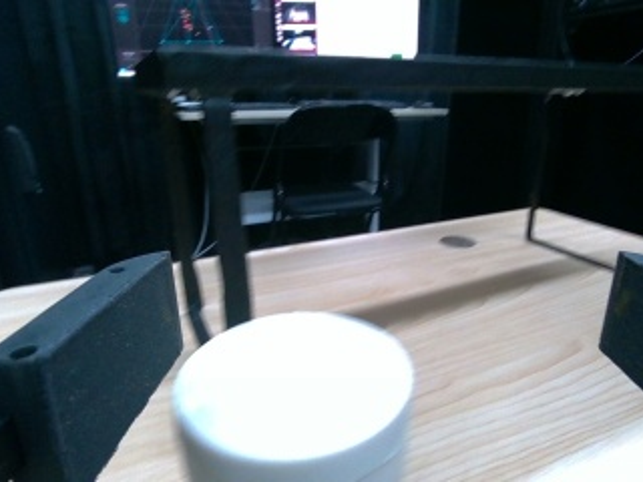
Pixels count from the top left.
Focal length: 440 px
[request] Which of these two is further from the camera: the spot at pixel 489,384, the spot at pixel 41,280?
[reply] Of the spot at pixel 489,384 and the spot at pixel 41,280, the more distant from the viewpoint is the spot at pixel 41,280.
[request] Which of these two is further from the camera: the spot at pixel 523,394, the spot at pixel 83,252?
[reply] Of the spot at pixel 523,394 and the spot at pixel 83,252, the more distant from the viewpoint is the spot at pixel 83,252.
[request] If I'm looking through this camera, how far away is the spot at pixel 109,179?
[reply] The spot at pixel 109,179 appears at a camera distance of 6.5 feet.
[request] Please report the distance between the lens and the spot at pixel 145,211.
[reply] The spot at pixel 145,211 is at a depth of 6.8 feet.
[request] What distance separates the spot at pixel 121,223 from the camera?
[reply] The spot at pixel 121,223 has a depth from the camera of 6.7 feet.
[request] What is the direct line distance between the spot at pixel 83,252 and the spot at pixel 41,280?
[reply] The spot at pixel 83,252 and the spot at pixel 41,280 are 2.0 feet apart.
